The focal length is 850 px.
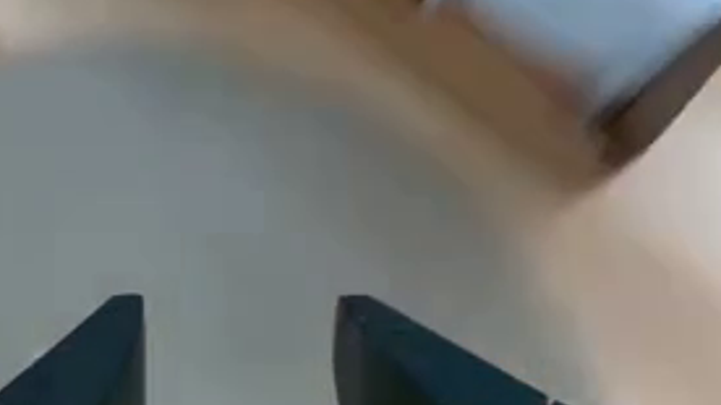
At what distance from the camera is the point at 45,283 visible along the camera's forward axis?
29.4cm

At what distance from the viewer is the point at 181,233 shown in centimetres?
29.7

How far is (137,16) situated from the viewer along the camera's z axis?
1.016 feet

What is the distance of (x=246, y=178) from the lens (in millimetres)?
300

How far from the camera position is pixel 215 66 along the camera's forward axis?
0.307 meters

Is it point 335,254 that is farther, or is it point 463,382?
point 335,254

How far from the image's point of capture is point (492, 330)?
0.294 meters

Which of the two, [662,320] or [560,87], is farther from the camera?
[662,320]

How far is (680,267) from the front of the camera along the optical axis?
11.72 inches

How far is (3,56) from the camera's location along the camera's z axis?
1.007 ft

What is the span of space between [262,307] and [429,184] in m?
0.071

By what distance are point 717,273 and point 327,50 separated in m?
0.144

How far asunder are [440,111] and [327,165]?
0.139 ft

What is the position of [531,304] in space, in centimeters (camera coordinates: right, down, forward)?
(5.3, 3.3, 29.5)

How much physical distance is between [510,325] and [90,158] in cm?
15.6

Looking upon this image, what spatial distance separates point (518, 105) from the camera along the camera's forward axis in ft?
0.998

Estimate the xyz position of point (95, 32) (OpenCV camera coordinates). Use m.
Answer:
(-0.099, -0.064, 0.309)

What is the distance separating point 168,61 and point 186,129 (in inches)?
1.06

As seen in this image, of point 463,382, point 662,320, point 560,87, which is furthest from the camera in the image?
point 662,320

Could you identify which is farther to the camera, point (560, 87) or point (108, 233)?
point (108, 233)

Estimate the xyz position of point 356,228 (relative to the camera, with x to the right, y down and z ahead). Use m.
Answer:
(-0.003, 0.009, 0.298)

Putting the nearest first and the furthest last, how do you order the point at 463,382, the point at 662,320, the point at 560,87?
the point at 463,382 → the point at 560,87 → the point at 662,320

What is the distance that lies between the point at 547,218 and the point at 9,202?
0.189 m
